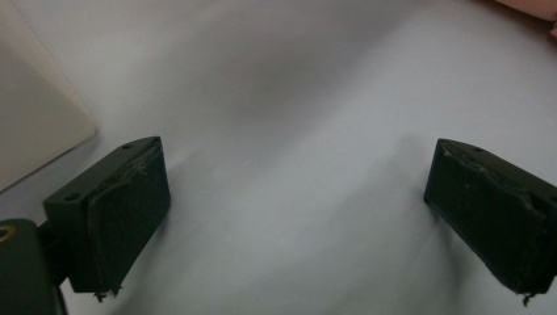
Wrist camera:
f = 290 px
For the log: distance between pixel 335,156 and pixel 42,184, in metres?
That's roughly 0.10 m.
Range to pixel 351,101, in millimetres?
It's about 116 mm away.
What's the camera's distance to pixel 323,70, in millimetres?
Looks like 122 mm.
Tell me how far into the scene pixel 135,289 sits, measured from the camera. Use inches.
It's roughly 3 in from the lens.
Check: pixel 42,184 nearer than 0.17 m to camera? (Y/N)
Y
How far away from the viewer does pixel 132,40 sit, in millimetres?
The camera is 126 mm from pixel 132,40.
